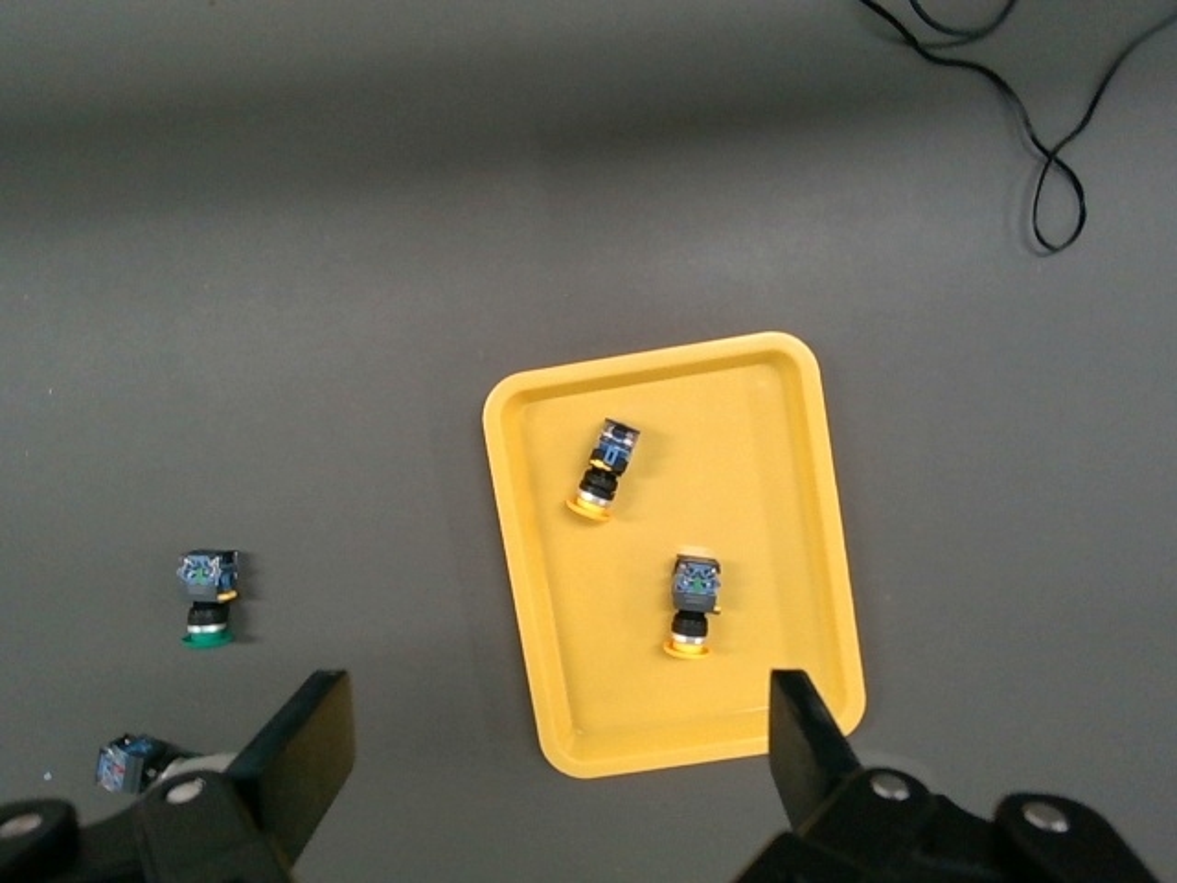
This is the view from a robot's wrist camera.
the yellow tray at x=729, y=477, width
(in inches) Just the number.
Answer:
10.5
